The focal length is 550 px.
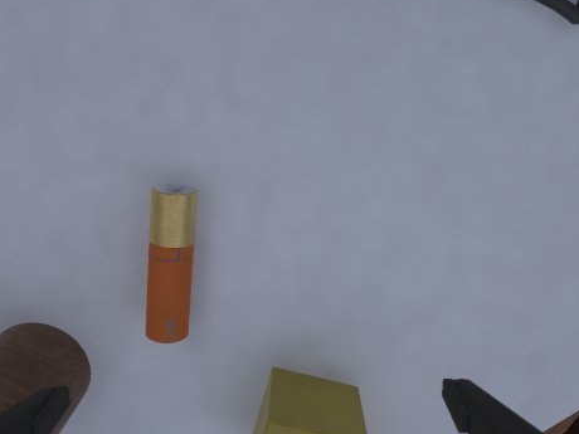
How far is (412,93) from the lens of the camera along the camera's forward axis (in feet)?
0.723

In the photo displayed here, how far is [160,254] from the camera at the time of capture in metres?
0.221

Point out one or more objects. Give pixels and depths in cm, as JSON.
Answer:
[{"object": "battery", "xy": [170, 262], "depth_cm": 22.1}, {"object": "cube", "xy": [309, 423], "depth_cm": 21.9}, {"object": "cylinder", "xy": [29, 370], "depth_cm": 21.7}]

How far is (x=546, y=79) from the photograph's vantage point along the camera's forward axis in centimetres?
21.8

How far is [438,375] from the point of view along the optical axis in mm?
254

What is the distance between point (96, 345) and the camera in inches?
9.90

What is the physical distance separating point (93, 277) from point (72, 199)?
0.036 metres

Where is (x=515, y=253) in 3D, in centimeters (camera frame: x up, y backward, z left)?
(-1.6, -23.8, -9.9)

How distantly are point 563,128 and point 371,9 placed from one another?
0.093 m

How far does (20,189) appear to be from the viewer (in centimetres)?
23.3

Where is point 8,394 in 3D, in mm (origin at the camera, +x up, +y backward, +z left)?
(-65, -201, 103)

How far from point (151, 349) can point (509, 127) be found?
184 millimetres

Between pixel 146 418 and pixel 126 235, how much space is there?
91mm

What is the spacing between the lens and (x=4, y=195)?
0.233 meters

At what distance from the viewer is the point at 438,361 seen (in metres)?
0.252
